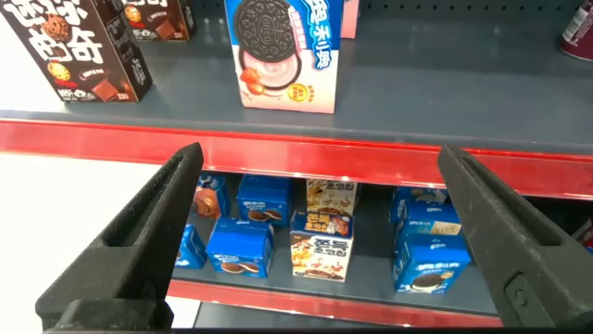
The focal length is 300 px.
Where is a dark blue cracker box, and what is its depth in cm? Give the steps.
Position in the image: (264, 190)
Opposite edges: (237, 198), (289, 201)
Apparent span = √((289 - 237)² + (201 - 198)²) = 52 px
Physical span ≈ 11.2 cm
Depth = focal length × physical span / apparent span = 300 × 11.2 / 52 = 64.6 cm
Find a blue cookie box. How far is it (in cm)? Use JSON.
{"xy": [192, 250], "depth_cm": 59.1}
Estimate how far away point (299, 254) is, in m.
0.556
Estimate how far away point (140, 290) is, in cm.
7.4
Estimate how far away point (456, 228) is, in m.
0.546
